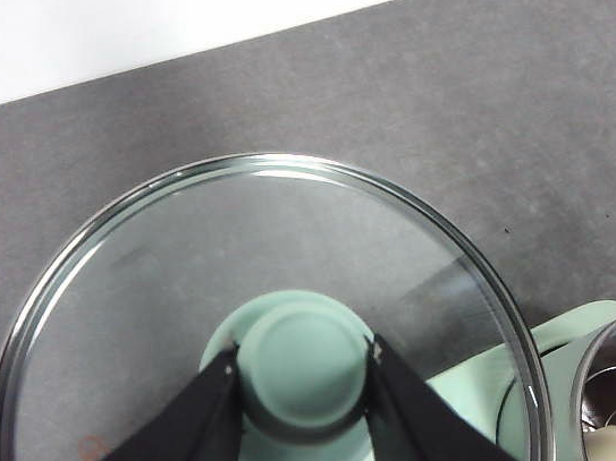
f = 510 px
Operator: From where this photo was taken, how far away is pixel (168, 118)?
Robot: about 47.6 centimetres
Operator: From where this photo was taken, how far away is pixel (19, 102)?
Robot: about 46.6 centimetres
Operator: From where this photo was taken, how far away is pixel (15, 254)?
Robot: about 40.6 centimetres
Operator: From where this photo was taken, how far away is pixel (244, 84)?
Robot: about 50.4 centimetres
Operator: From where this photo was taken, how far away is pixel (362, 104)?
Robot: about 50.9 centimetres
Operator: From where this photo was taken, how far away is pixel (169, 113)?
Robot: about 47.9 centimetres
